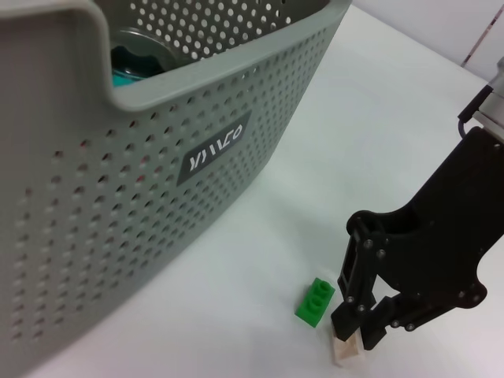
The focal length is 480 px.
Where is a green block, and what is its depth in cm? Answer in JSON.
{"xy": [315, 301], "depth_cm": 30.7}
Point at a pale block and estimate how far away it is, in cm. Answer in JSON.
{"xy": [346, 351], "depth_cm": 29.4}
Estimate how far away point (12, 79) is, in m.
0.11
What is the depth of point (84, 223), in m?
0.17
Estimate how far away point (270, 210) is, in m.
0.37
